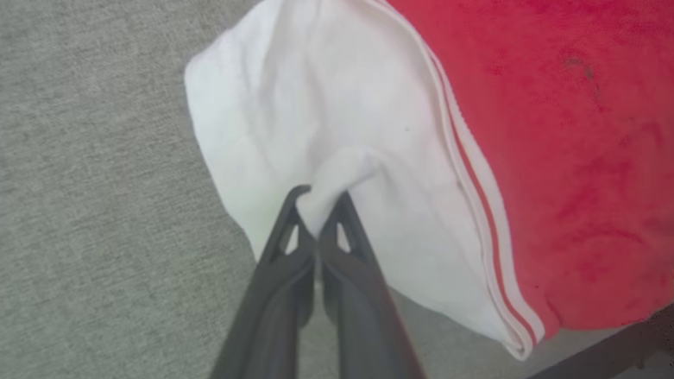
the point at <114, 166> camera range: 0.139 m
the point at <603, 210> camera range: 0.160 m
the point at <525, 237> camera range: 0.155 m
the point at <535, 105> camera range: 0.159 m
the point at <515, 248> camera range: 0.154 m
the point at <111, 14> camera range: 0.140 m
